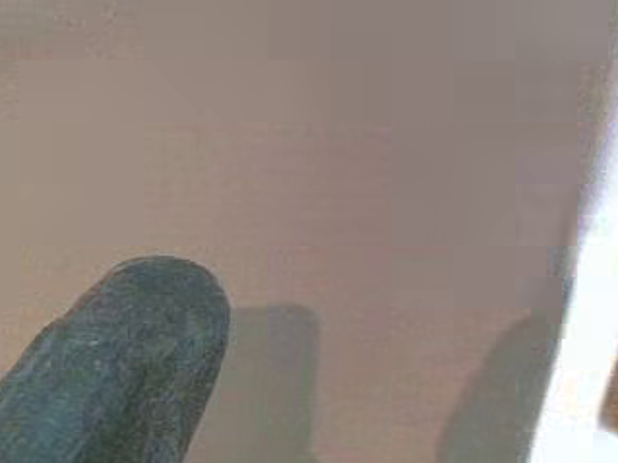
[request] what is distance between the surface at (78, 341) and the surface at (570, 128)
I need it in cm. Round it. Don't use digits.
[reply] ten centimetres
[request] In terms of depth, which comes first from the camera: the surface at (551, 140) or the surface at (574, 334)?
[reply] the surface at (551, 140)
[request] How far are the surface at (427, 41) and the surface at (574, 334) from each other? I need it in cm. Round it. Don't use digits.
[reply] seven centimetres
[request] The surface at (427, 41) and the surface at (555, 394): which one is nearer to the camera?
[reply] the surface at (427, 41)
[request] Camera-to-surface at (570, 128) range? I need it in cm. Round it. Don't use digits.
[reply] fifteen centimetres
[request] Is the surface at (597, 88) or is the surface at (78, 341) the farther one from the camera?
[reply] the surface at (597, 88)
